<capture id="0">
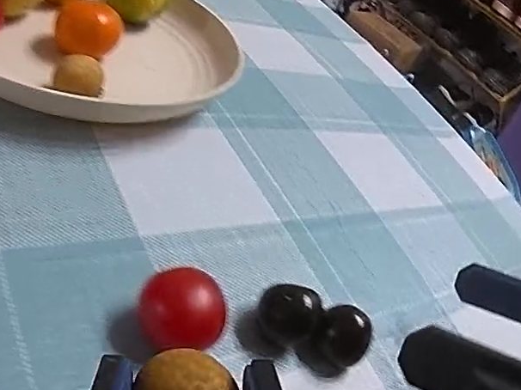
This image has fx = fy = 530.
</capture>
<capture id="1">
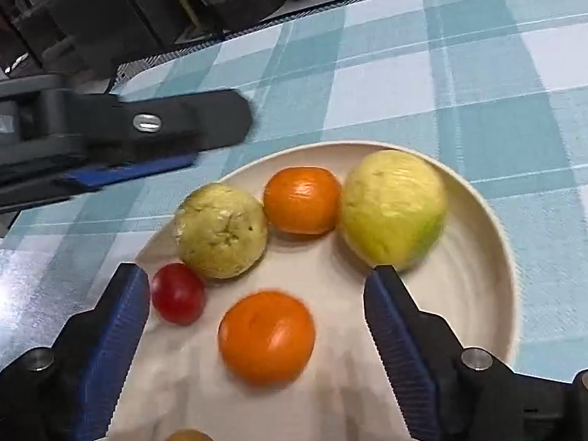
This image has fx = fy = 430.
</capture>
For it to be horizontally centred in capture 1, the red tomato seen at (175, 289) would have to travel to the right.
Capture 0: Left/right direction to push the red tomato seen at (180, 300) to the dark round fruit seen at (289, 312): right.
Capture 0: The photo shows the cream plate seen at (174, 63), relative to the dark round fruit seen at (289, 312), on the left.
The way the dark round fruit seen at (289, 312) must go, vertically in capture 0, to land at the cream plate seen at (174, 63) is up.
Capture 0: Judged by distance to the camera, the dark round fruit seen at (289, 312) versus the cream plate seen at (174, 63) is closer.
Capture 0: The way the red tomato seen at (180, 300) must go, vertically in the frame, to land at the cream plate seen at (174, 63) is up.
